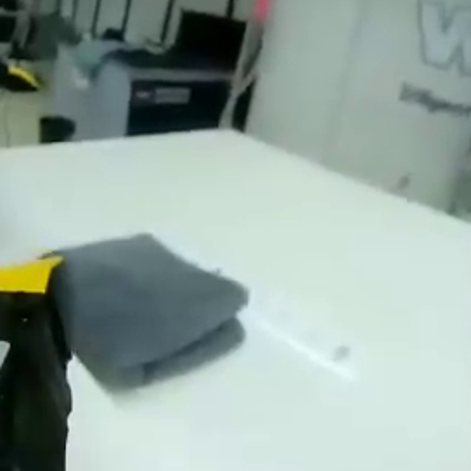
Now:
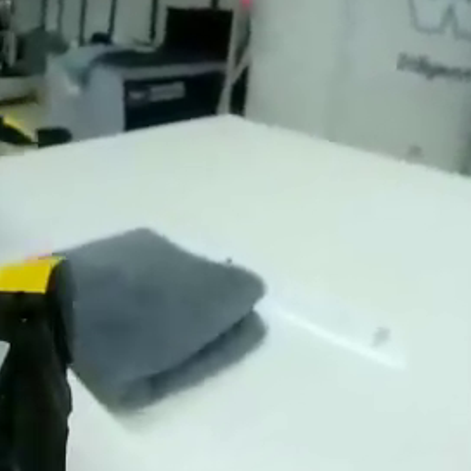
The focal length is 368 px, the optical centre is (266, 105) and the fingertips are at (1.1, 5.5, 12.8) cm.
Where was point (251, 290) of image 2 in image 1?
[235, 298]
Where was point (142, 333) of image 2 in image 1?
[139, 324]
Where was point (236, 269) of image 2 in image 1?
[224, 279]
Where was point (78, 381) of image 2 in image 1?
[78, 365]
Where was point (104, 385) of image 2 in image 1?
[103, 366]
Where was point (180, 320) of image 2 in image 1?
[172, 318]
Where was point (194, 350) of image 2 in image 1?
[183, 345]
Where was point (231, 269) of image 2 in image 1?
[219, 278]
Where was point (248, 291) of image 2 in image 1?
[232, 299]
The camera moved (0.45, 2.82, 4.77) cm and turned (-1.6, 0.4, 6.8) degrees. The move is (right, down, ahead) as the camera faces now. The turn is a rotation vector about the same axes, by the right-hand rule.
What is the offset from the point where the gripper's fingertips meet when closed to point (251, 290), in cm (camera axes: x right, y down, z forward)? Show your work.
In image 1: (235, 298)
Lens distortion: too large to triangulate
Estimated depth ~ 31.5 cm
Right of the camera ~ -1.4 cm
Down from the camera ~ 17.4 cm
Offset = (right, down, depth) - fingertips = (-1.4, 17.4, 31.5) - (1.1, 5.5, 12.8) = (-2.5, 11.9, 18.7) cm
Between the fingers? no
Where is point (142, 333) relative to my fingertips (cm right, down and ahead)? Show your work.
In image 1: (139, 324)
Lens distortion: too large to triangulate
Estimated depth ~ 25.9 cm
Right of the camera ~ -10.7 cm
Down from the camera ~ 19.6 cm
Offset = (right, down, depth) - fingertips = (-10.7, 19.6, 25.9) - (1.1, 5.5, 12.8) = (-11.8, 14.1, 13.1) cm
Between the fingers? no
